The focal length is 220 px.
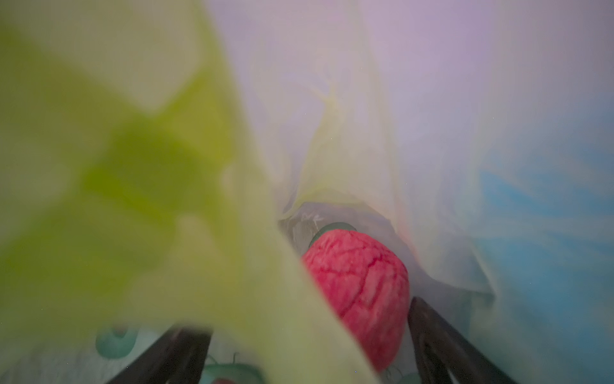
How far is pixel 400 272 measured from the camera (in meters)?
0.12

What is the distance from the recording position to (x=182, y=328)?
2.98 inches

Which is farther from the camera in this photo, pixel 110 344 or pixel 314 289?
pixel 110 344

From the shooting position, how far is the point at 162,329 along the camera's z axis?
0.15 m

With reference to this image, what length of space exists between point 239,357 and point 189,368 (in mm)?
73

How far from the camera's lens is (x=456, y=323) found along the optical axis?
0.14 metres

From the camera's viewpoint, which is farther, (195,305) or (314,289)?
(195,305)

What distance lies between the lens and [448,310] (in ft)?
0.49

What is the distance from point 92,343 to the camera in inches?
5.84

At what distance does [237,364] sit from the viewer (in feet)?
0.45

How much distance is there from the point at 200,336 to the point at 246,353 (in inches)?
2.73

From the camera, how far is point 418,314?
8.6 centimetres

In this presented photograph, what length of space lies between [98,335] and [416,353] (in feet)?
0.67

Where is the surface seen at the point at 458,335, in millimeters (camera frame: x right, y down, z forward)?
(49, 46, 71)

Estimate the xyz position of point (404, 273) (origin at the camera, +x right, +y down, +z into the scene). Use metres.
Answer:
(0.054, 0.046, 0.121)

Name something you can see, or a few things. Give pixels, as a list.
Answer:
- wrinkled pink-red fruit (362, 282)
